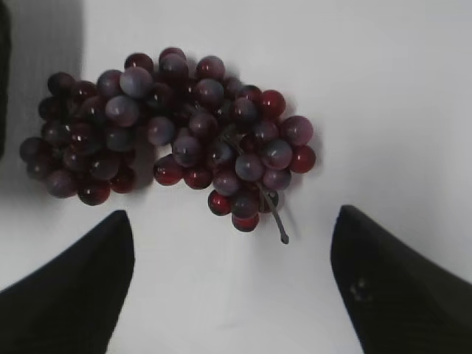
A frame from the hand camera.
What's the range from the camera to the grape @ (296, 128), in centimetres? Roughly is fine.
about 21 cm
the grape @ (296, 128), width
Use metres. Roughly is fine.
about 0.02 m
